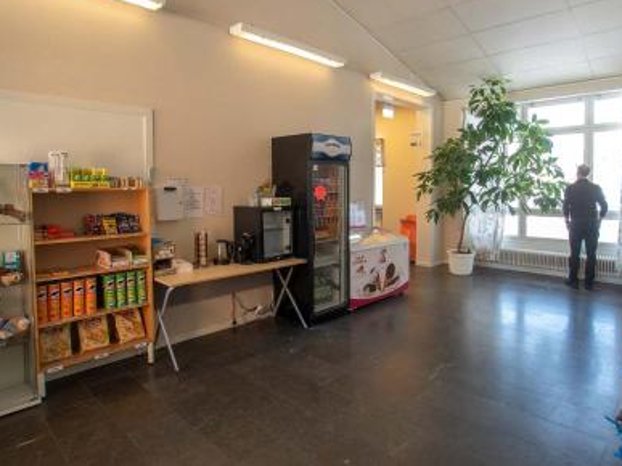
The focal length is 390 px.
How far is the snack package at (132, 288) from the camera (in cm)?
306.8
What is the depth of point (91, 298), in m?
2.881
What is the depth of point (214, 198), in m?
3.883
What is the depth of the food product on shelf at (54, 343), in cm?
281.7
